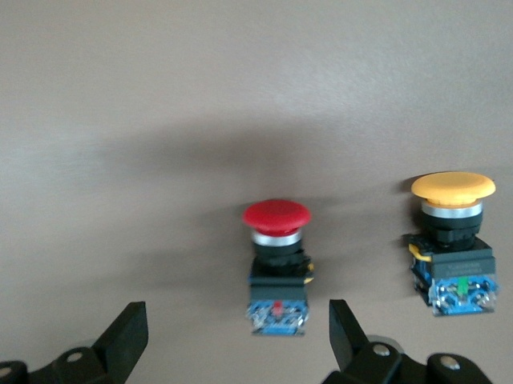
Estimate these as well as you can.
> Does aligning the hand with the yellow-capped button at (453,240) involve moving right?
yes
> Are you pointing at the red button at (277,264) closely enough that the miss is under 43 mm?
yes
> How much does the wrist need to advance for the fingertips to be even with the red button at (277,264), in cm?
1.5
